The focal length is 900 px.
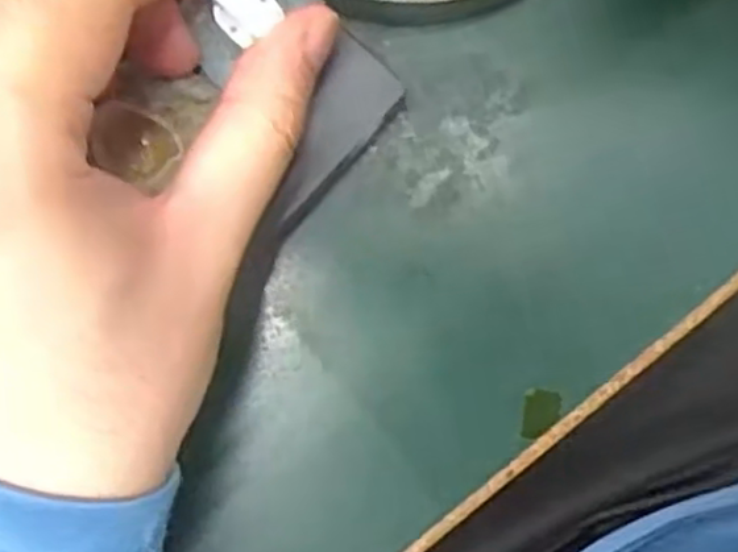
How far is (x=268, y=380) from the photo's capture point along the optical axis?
26.1 centimetres

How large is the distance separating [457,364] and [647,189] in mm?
89

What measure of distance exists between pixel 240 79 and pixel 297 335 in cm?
10.3

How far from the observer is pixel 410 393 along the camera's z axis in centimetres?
30.3

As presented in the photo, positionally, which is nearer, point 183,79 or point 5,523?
point 5,523

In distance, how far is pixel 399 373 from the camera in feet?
0.981

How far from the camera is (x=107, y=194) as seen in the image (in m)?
0.156

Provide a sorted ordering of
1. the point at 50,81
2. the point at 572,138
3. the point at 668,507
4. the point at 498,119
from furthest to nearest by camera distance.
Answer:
1. the point at 668,507
2. the point at 572,138
3. the point at 498,119
4. the point at 50,81

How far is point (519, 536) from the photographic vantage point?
398 mm

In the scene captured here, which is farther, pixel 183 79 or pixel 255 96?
pixel 183 79

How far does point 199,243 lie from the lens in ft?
0.569

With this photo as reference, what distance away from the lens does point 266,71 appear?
0.597 ft

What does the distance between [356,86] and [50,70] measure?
8.7 centimetres

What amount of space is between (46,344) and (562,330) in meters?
0.228

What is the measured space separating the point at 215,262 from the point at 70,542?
0.194 feet

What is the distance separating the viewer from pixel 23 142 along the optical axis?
13.9 cm

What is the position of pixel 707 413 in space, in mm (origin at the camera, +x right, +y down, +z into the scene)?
(143, 58, 390)

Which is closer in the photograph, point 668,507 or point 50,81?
point 50,81

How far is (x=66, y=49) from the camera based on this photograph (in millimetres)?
148

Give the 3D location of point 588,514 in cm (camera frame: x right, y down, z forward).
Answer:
(9.6, 10.4, 40.2)

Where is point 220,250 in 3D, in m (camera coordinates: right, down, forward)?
(-0.029, -0.005, 0.177)

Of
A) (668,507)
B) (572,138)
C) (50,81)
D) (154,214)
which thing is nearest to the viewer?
(50,81)

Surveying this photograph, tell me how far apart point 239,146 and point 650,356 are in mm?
124
